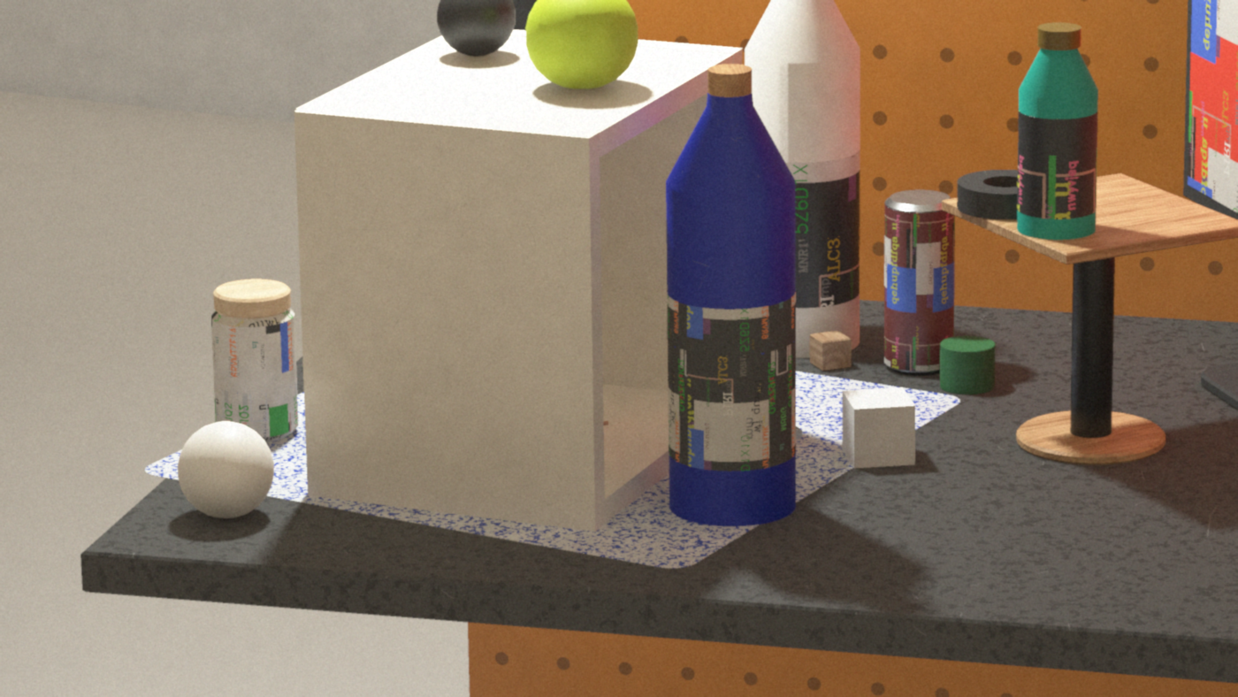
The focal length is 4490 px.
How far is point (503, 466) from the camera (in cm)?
308.6
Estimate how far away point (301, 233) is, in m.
3.098
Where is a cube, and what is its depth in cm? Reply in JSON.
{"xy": [878, 427], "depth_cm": 319.0}
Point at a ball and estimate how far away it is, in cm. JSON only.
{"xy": [225, 470], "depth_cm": 307.2}
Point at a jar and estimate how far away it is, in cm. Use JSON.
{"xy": [255, 357], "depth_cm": 324.5}
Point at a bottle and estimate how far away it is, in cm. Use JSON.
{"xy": [1058, 140], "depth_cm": 310.6}
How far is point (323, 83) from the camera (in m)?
6.714
